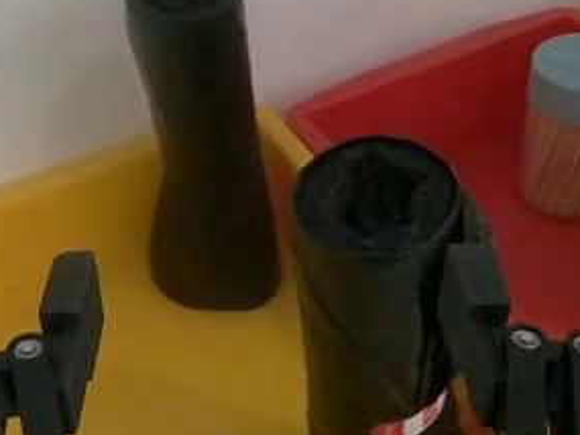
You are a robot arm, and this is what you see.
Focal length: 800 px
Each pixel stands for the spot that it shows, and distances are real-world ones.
The direct distance between the spot at pixel (422,206) and the spot at pixel (257,19) works out to 20.2 centimeters.
Between the spot at pixel (66,19) and the spot at pixel (112,226), the object deeper in the scene is the spot at pixel (112,226).
The z-distance from the camera to the spot at pixel (257,19) is 37.1 centimeters.
